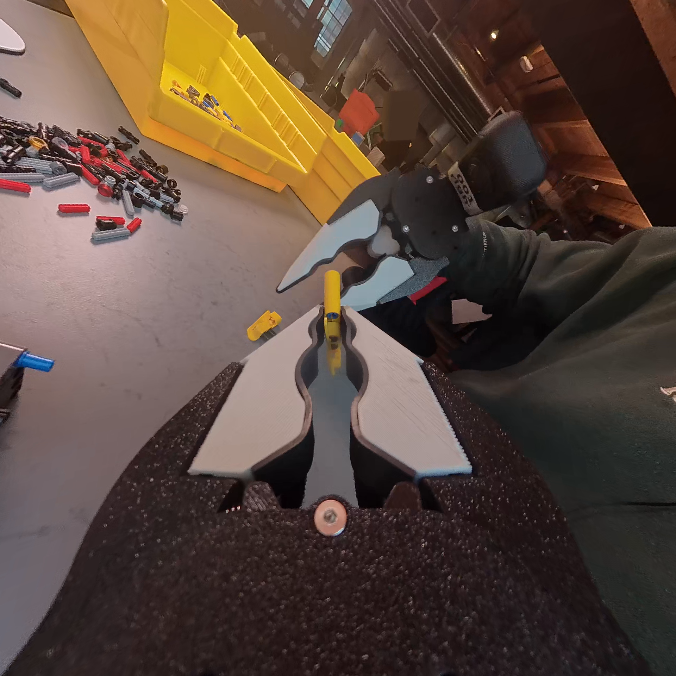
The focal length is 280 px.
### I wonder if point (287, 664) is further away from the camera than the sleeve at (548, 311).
no

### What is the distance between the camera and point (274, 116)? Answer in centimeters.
42.6 centimeters

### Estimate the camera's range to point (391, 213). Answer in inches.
9.0 inches

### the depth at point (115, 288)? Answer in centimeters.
16.5 centimeters

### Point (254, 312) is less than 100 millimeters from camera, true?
no

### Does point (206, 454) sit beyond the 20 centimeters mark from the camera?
no

